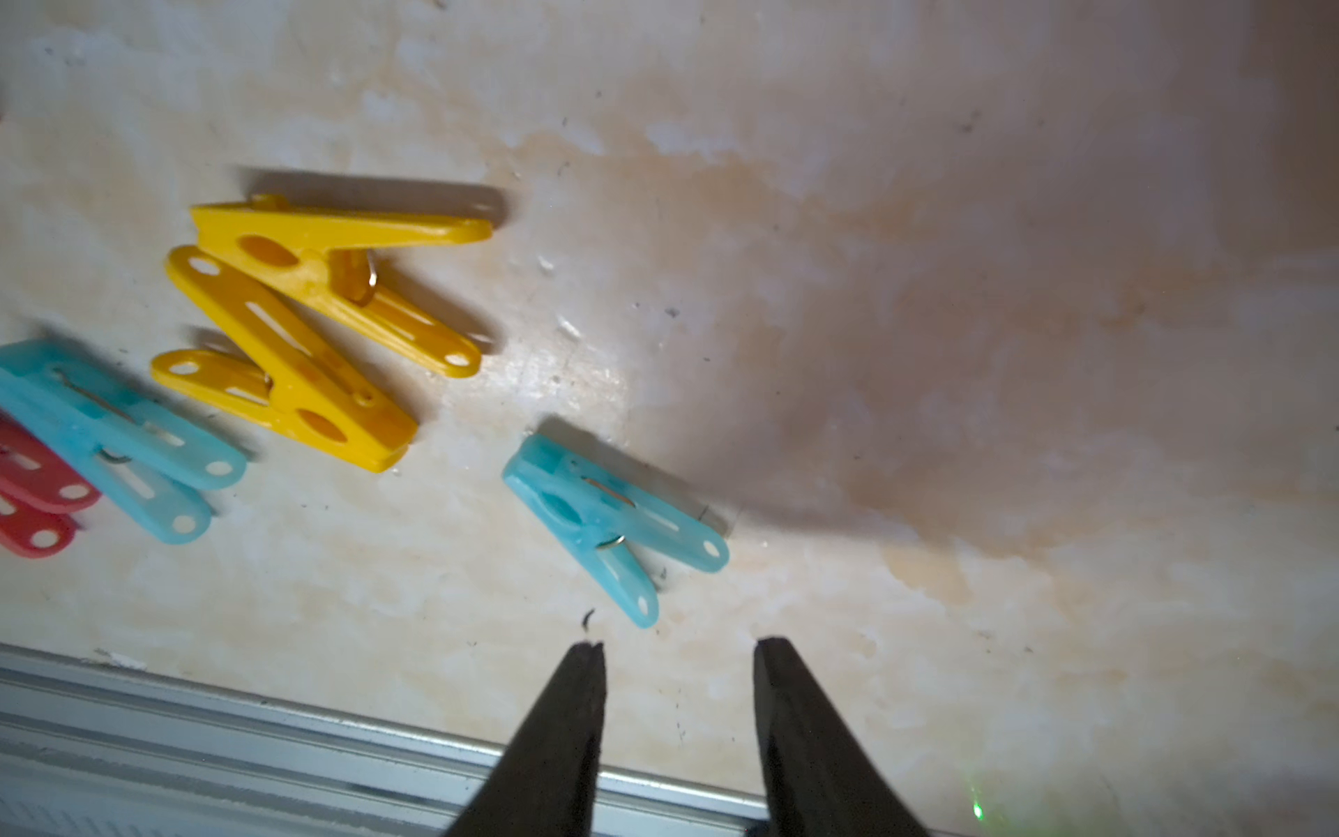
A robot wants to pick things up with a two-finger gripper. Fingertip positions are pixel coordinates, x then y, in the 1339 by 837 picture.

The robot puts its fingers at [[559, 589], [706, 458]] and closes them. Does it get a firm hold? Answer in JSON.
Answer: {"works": true}

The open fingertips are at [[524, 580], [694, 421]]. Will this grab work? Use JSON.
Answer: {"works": true}

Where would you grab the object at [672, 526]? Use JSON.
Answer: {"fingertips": [[557, 568], [672, 457]]}

